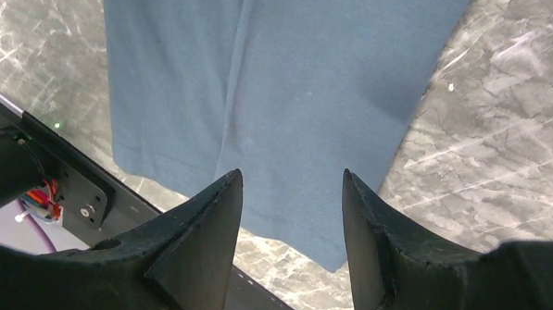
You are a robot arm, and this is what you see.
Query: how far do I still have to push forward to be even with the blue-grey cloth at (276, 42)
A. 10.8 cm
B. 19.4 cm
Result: A. 10.8 cm
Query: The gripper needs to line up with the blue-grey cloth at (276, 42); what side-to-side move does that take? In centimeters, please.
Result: Left: 1.3 cm
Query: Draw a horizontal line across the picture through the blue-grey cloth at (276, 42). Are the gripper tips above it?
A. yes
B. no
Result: B. no
